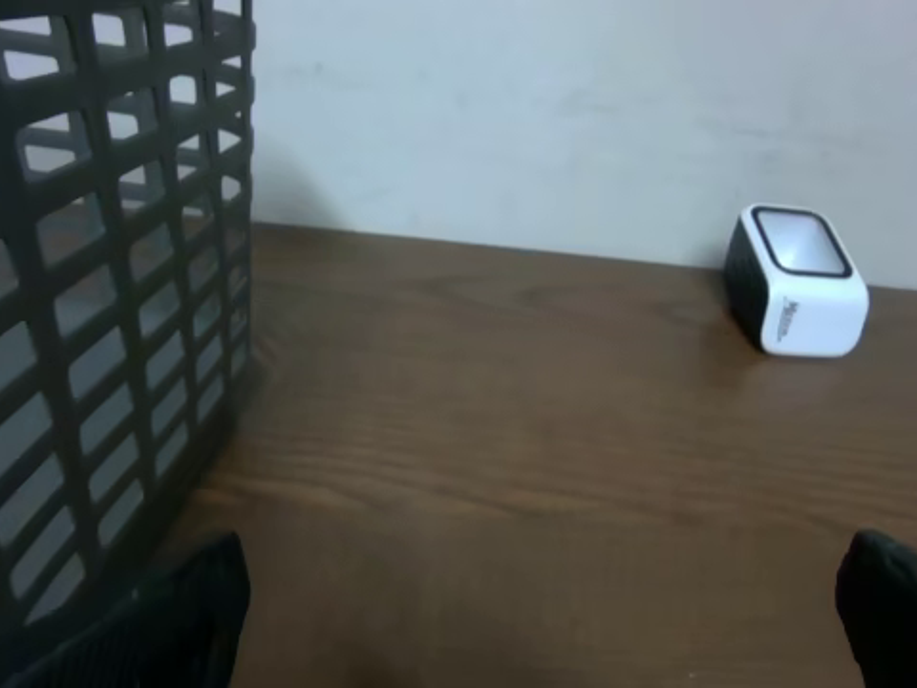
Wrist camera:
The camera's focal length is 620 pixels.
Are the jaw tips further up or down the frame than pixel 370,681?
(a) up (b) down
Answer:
(a) up
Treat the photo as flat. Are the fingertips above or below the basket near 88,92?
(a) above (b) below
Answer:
(b) below
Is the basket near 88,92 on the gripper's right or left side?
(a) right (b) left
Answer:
(b) left
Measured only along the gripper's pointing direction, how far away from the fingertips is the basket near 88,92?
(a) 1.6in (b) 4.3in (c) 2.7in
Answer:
(b) 4.3in
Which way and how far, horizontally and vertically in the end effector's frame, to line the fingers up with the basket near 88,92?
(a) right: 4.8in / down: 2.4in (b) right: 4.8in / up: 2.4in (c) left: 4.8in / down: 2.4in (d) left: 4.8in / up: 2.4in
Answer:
(d) left: 4.8in / up: 2.4in
